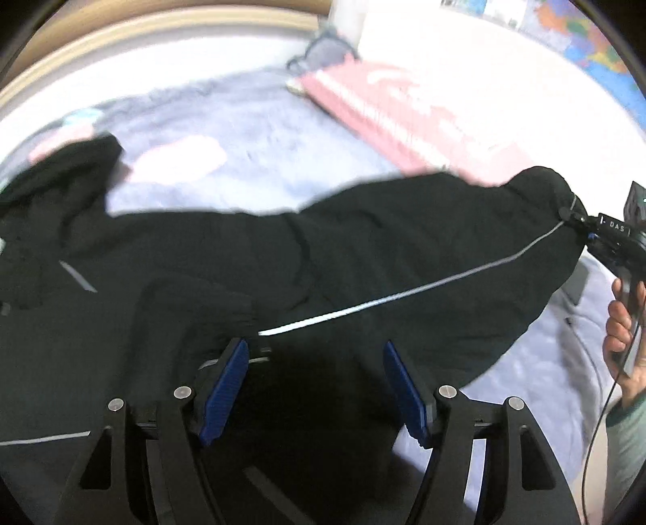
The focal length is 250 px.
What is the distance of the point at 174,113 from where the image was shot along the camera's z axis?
1.286ft

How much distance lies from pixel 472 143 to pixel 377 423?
0.43 m

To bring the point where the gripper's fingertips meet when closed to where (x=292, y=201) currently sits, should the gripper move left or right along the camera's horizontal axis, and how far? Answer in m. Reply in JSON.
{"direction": "left", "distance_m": 0.031}

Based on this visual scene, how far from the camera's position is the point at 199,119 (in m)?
0.39

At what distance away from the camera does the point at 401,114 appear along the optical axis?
38.2 cm

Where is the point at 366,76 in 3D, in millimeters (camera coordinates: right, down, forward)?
(110, -461, 436)

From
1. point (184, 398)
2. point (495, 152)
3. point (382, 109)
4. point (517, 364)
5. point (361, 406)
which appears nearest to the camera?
point (184, 398)

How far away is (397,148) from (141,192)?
0.41 meters

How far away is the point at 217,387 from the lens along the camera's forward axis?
0.253 feet

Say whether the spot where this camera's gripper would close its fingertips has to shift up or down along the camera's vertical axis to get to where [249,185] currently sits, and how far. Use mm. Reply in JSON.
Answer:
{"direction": "up", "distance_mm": 147}

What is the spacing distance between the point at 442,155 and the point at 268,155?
0.28m

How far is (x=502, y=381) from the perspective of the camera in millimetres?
188

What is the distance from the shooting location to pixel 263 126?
39.8cm

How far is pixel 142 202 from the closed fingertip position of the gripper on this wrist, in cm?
26.9

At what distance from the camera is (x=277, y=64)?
60.2 centimetres

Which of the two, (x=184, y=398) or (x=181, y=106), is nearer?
(x=184, y=398)

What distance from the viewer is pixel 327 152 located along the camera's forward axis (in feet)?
1.24

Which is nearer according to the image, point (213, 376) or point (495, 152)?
point (213, 376)

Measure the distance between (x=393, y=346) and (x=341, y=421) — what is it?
0.07 meters

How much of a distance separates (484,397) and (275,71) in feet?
2.94

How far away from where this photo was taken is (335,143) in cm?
40.5

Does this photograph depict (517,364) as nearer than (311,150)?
Yes

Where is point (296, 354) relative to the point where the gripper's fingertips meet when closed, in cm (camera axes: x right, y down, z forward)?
(-1.4, 1.5, 2.2)

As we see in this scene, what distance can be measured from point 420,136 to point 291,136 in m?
0.23

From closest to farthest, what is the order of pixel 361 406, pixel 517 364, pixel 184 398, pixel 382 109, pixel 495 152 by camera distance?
pixel 184 398, pixel 361 406, pixel 517 364, pixel 495 152, pixel 382 109

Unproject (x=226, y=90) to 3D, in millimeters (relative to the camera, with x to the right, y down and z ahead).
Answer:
(-238, -476, 480)

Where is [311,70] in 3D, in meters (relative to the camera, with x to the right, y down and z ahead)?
(-0.024, -0.618, 0.565)
